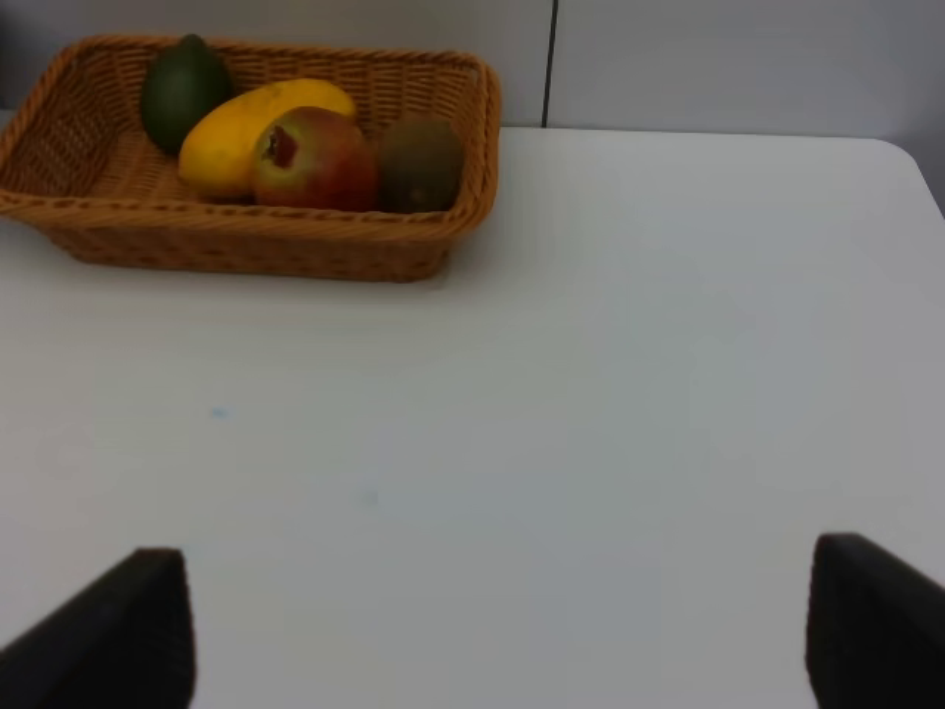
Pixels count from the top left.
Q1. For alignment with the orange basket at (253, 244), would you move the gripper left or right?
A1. Easy: left.

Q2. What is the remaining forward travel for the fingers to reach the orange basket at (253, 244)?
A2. I'd say 16.2 in.

